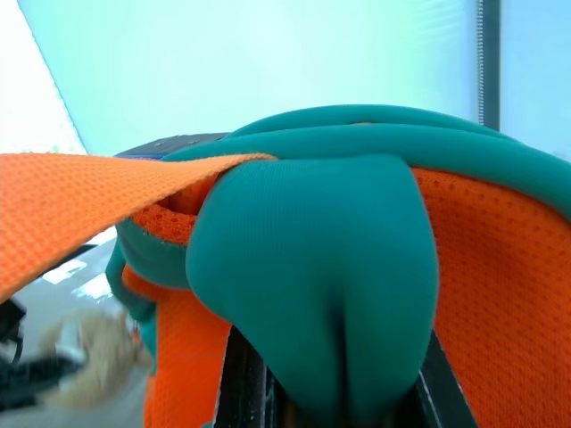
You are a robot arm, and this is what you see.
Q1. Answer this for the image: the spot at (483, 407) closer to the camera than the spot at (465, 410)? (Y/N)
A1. N

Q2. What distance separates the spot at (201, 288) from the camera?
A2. Approx. 60 mm

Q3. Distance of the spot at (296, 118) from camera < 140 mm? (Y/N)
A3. Y

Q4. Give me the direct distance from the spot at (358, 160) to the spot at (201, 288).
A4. Approx. 37 mm

